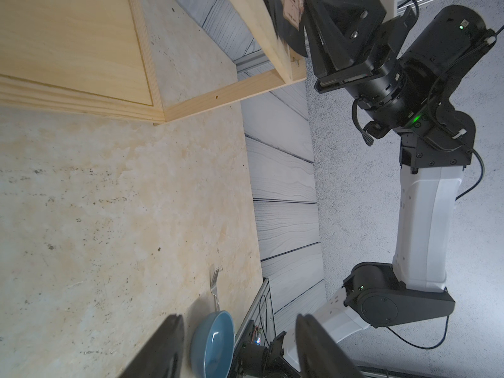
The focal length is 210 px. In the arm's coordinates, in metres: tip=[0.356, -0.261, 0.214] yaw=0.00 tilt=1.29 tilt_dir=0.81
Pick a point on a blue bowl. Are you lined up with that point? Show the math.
Blue bowl: at (217, 363)
Where the gripper would land if lowered straight down: (9, 300)
Error right in the image ≈ 0.322 m
Error up in the image ≈ -0.136 m
Image right, in the arm's axes = (cos(yaw), sin(yaw)) = (cos(0.00), sin(0.00)) = (1.000, 0.000)
Image up, in the arm's axes = (-sin(yaw), cos(yaw)) = (0.000, 1.000)
Move = error right × image right + error up × image up = 0.322 × (1.000, 0.000) + (-0.136) × (0.000, 1.000) = (0.322, -0.136) m
Goal = tip + move = (0.356, -0.261) + (0.322, -0.136) = (0.678, -0.397) m
Length of the move = √(0.322² + (-0.136)²) = 0.350 m
Lined up (within 0.02 m)? 0.350 ≥ 0.02, so no
